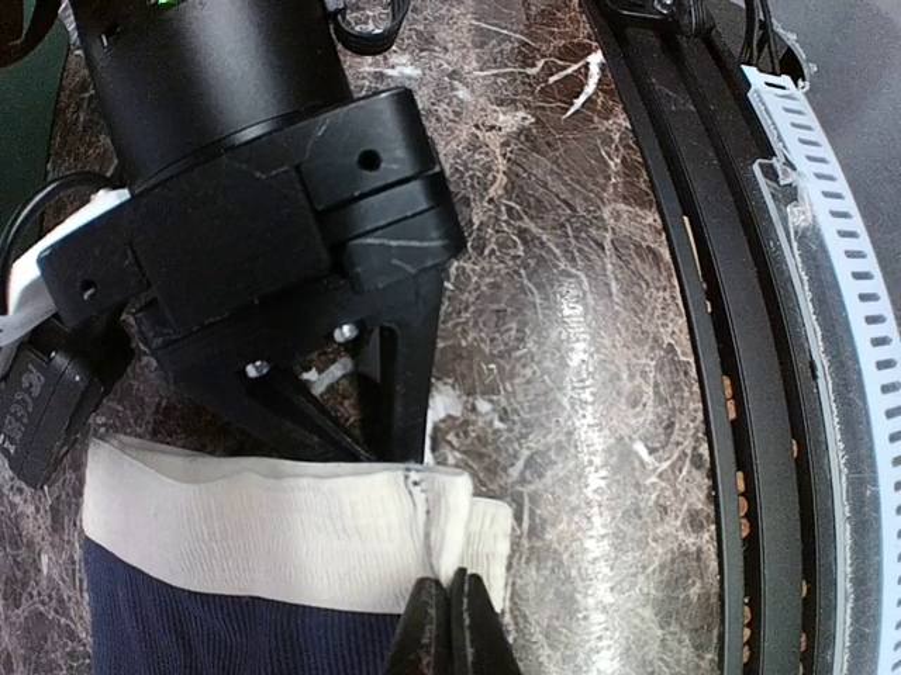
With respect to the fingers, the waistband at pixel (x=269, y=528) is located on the left.
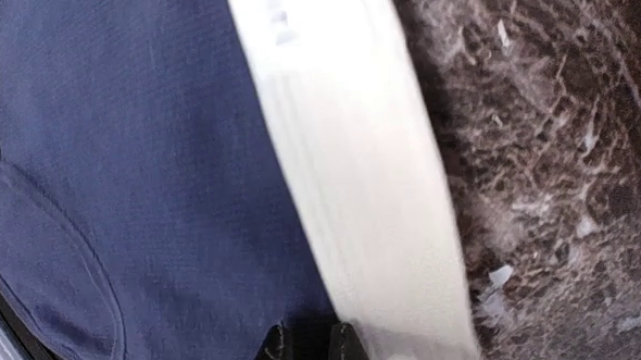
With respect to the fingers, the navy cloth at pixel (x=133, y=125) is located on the left.
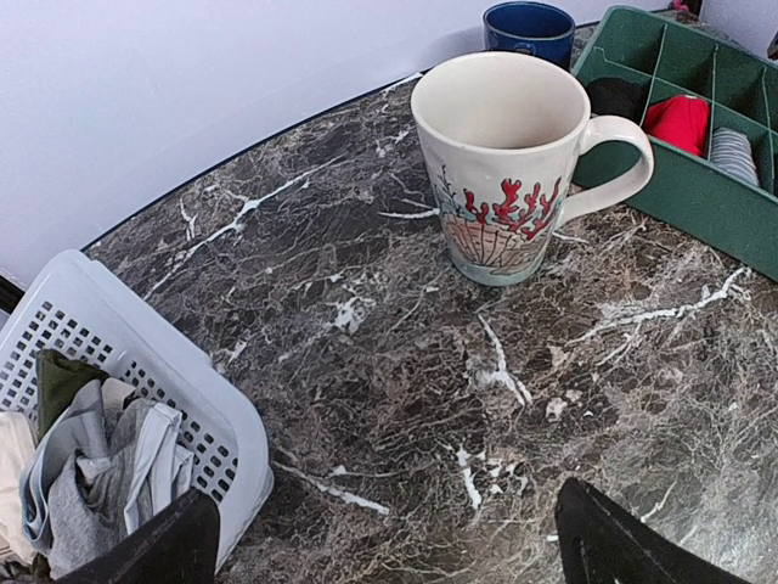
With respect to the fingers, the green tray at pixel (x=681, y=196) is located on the right.
